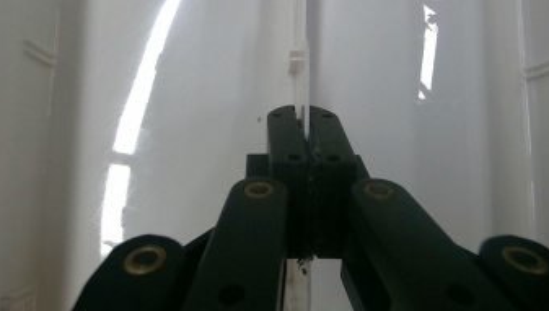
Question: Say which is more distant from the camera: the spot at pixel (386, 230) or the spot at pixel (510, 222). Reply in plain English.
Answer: The spot at pixel (510, 222) sits farther back.

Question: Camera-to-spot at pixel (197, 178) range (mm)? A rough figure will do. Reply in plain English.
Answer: Approximately 175 mm.

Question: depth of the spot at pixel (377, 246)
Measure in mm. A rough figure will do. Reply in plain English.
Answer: About 66 mm from the camera.

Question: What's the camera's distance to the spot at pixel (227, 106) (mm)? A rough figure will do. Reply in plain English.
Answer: Roughly 177 mm.

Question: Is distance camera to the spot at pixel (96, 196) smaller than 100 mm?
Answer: no

